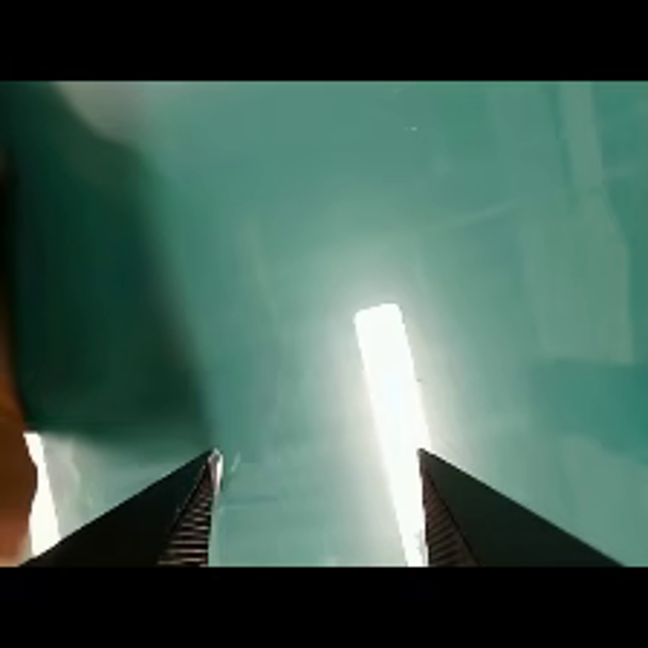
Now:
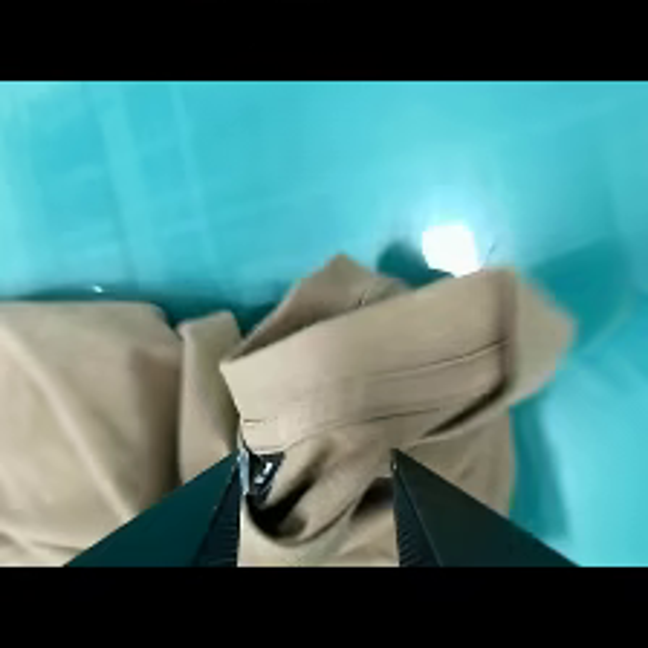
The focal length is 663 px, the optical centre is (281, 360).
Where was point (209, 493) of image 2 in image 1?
on the gripper
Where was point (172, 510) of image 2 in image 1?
on the gripper
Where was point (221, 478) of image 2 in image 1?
on the gripper
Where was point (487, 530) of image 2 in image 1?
on the gripper
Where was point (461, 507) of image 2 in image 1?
on the gripper
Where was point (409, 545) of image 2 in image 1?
on the gripper
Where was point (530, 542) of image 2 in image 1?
on the gripper
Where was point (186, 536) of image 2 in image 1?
on the gripper
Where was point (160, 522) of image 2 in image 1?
on the gripper
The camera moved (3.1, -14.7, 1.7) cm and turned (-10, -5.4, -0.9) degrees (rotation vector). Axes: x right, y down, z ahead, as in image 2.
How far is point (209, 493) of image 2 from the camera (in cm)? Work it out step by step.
Match in image 1: it moves with the camera, so can't triangulate
Estimated depth ~ 16.3 cm
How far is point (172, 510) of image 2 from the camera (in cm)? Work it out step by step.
Match in image 1: it moves with the camera, so can't triangulate
Estimated depth ~ 15.2 cm
